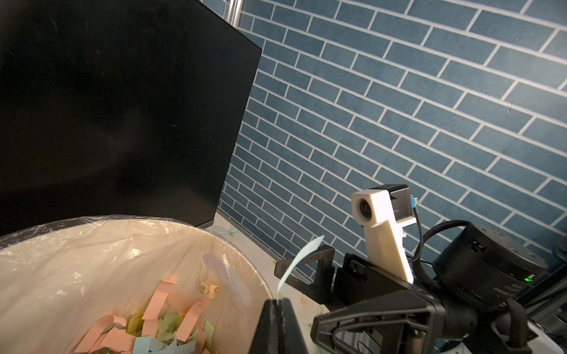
Now find how far the spot at pixel 361,28 is from the white bin at 239,254.
Answer:
55.6cm
Depth reading at the spot at pixel 395,232?
Answer:
17.5cm
Report the depth difference of the spot at pixel 219,72 with respect to the spot at pixel 327,266.
Answer:
6.0cm
What's the distance from my viewpoint to the white bin at 239,254?
Answer:
24.4cm
How far back from the lens is the spot at pixel 201,239?
Answer:
25.3cm
closer to camera: the spot at pixel 361,28 or the spot at pixel 184,162?
Answer:
the spot at pixel 184,162
quick q: the spot at pixel 209,79 under 12cm from the cam?
Answer:
no
Find the real distance, not the image one, between the spot at pixel 327,266 and the spot at pixel 201,239.
Answer:
15.8cm
